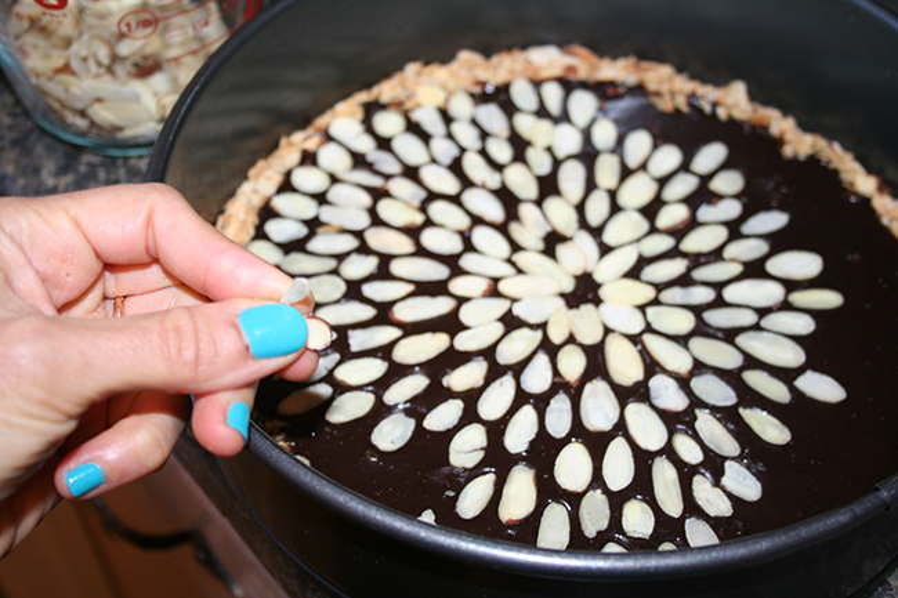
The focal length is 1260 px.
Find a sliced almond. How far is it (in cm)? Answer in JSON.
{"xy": [771, 348], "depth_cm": 35.3}
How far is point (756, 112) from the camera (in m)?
0.42
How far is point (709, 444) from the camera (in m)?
0.33
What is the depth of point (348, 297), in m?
0.37
